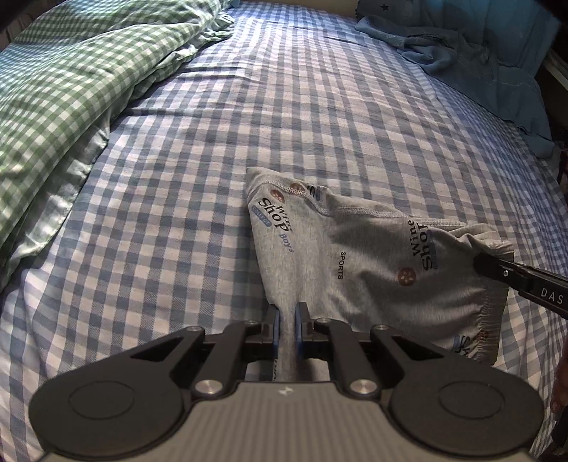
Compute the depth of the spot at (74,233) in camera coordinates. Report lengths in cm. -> 23.8
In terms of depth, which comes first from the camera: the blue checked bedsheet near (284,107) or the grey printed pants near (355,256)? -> grey printed pants
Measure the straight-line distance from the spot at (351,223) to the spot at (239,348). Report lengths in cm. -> 16.8
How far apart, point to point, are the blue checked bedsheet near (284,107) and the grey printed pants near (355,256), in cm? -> 28.5
